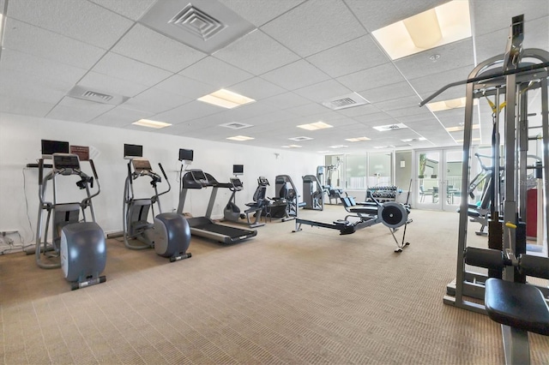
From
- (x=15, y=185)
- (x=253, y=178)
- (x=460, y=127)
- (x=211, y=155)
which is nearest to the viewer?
(x=15, y=185)

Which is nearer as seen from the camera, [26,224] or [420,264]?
[420,264]

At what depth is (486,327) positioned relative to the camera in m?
2.08

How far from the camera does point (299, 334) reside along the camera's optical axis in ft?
6.63

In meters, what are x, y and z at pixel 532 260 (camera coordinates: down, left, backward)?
(0.57, -1.89, -1.83)

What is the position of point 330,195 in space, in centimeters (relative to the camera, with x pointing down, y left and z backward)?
(48, -203, -902)

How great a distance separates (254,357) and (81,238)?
8.29 ft

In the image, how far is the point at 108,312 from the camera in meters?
2.40

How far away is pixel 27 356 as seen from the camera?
180 cm

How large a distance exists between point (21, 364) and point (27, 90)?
10.7 ft

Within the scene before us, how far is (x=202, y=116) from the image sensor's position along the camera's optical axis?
475cm

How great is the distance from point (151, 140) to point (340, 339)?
6.13 m

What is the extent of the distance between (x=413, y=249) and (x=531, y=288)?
9.46ft

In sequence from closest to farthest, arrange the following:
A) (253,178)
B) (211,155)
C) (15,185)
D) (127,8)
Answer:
1. (127,8)
2. (15,185)
3. (211,155)
4. (253,178)

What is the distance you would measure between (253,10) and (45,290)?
3.70 meters

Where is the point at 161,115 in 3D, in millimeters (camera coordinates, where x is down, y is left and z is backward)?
(-1258, 2108, -4656)

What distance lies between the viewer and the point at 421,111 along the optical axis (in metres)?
4.59

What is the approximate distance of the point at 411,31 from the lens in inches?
89.6

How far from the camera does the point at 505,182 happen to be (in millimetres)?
2035

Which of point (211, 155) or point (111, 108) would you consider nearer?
point (111, 108)

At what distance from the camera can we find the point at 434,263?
12.0 feet

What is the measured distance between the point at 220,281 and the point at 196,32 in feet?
8.79

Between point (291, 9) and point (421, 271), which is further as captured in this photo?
point (421, 271)
